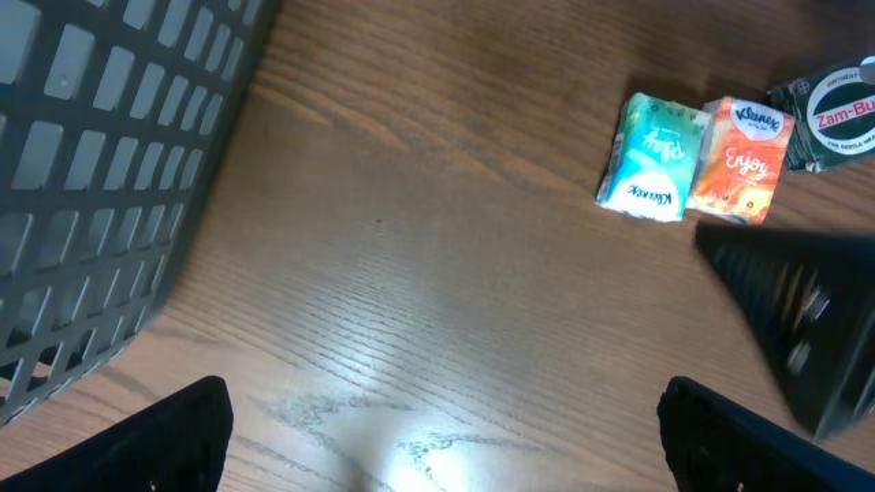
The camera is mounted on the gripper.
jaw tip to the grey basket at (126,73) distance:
0.19 meters
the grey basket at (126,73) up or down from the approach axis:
up
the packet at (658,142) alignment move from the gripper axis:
0.14 meters to the right and 0.01 meters up
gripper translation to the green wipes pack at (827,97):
0.25 meters to the right, 0.03 meters up and 0.23 meters forward
